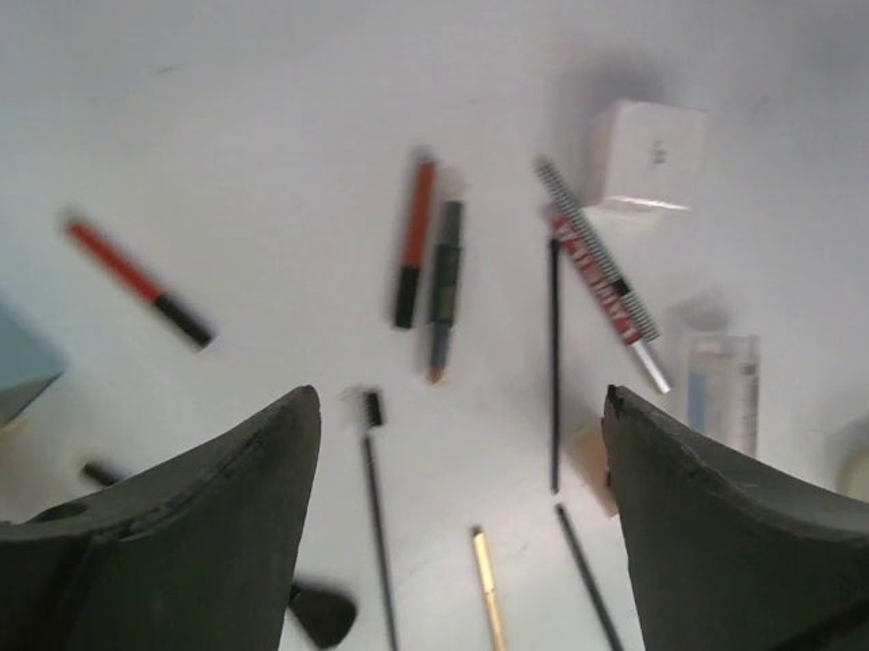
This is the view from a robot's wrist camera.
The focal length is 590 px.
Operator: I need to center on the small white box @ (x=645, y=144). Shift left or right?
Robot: My answer: right.
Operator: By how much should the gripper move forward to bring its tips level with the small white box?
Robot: 0.204 meters more.
